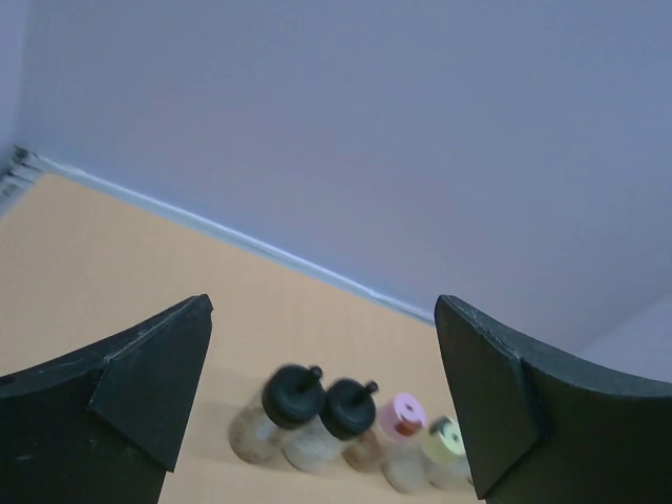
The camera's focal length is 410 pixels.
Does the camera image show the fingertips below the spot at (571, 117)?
Yes

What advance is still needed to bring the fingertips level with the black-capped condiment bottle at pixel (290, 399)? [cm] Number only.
6.2

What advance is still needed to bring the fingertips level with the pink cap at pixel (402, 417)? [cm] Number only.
7.0

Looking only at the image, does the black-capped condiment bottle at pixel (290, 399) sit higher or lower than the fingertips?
Lower

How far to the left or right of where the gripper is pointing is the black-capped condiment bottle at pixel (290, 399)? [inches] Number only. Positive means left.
1.6

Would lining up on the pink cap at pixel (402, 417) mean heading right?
Yes

